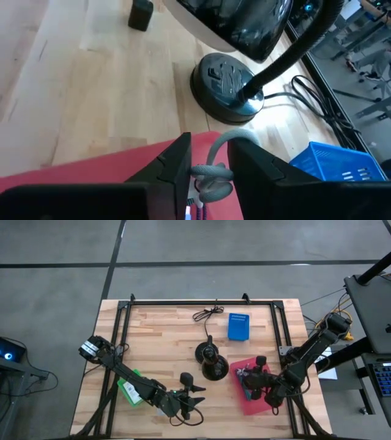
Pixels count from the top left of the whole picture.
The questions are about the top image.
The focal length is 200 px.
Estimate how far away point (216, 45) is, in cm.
15.9
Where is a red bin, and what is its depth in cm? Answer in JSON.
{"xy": [91, 168], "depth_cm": 17.0}
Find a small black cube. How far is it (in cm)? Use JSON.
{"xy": [140, 14], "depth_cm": 30.4}
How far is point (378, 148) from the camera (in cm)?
226.8
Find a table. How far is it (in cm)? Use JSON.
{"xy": [91, 92], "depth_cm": 23.5}
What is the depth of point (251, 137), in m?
0.094
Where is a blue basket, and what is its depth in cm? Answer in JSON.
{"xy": [336, 165], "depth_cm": 33.6}
